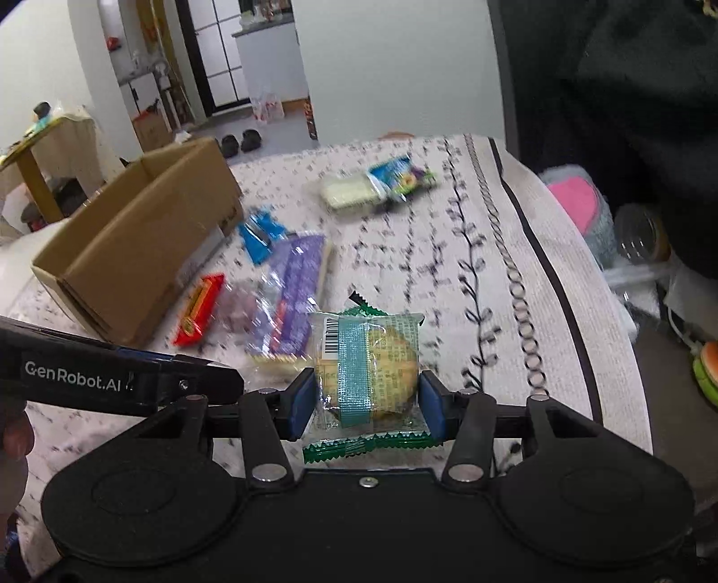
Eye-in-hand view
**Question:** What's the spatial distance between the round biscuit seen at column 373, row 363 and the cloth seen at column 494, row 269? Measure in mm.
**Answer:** 132 mm.

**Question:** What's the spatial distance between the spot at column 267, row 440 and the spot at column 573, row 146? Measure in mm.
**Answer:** 327 mm.

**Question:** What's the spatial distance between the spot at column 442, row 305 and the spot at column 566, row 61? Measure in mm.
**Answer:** 254 mm.

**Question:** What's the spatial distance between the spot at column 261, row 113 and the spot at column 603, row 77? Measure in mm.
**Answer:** 2506 mm.

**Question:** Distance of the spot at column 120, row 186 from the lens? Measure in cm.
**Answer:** 31.1 cm.

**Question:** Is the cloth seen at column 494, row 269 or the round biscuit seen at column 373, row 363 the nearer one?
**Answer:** The round biscuit.

